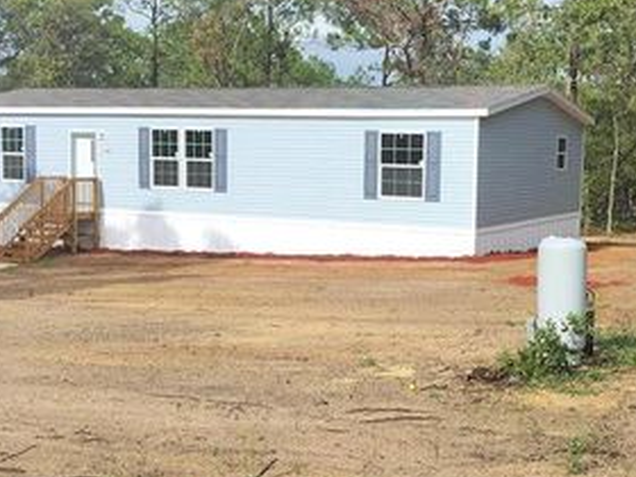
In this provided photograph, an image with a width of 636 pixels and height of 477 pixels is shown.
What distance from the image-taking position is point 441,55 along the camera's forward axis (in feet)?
113

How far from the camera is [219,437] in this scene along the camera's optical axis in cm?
595

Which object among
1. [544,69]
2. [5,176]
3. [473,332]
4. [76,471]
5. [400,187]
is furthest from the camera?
[544,69]

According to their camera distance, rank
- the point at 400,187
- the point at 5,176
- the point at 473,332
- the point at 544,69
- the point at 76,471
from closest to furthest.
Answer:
the point at 76,471
the point at 473,332
the point at 400,187
the point at 5,176
the point at 544,69

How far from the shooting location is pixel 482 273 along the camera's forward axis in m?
15.3

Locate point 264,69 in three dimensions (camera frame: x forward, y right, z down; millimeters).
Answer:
(37515, -1876, -6011)

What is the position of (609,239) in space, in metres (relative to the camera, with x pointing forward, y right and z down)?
(24.20, 6.81, 0.03)

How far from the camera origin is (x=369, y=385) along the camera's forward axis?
287 inches

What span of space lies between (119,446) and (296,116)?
13.6m

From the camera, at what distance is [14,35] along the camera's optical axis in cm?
3998

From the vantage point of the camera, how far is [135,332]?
33.0 ft

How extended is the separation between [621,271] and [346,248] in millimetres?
5462

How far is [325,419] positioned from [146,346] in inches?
129

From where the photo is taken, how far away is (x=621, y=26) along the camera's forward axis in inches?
1099

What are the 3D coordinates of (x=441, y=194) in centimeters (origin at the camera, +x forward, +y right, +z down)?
(1791, 212, -76)

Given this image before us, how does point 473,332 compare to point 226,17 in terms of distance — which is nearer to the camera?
point 473,332

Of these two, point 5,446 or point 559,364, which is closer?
point 5,446

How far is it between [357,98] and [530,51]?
38.0ft

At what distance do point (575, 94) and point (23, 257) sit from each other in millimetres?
16168

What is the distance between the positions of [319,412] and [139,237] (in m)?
14.6

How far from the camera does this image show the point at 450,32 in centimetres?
3437

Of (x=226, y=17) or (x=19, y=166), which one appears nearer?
(x=19, y=166)

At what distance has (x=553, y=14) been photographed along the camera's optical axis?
95.5 ft
